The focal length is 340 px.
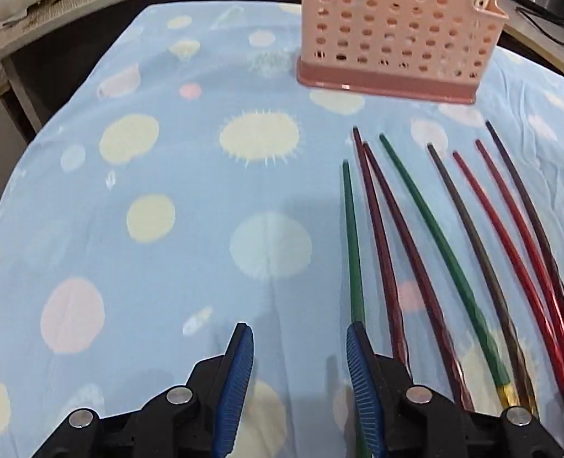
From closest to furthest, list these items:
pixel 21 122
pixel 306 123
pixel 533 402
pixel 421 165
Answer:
pixel 533 402 < pixel 421 165 < pixel 306 123 < pixel 21 122

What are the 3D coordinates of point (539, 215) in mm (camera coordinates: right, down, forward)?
(207, -13, 216)

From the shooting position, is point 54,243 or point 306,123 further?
point 306,123

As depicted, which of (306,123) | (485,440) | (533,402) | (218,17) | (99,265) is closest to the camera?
(485,440)

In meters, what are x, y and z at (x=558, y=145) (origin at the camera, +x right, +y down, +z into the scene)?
(0.286, -0.092, 0.260)

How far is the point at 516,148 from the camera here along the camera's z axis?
10.12 inches

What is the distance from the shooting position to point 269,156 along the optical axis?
241mm

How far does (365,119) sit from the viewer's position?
0.878ft

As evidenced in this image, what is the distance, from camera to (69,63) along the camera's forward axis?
45.3 cm

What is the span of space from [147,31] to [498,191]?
43.4cm

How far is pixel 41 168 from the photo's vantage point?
23.8 centimetres

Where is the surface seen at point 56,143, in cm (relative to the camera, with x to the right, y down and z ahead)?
(-20.4, -7.9, 25.1)

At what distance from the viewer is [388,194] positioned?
0.221 meters

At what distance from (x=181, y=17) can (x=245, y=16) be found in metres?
0.090

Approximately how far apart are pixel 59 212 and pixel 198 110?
0.458ft

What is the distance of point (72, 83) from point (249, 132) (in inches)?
18.45

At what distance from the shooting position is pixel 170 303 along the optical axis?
0.588 ft

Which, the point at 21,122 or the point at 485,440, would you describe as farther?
the point at 21,122

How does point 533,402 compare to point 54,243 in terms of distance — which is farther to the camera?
point 54,243

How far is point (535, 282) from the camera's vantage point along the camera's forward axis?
18.6 centimetres

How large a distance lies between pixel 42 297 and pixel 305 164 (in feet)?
0.660

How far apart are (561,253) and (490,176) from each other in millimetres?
87

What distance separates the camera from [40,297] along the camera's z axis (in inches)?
6.86
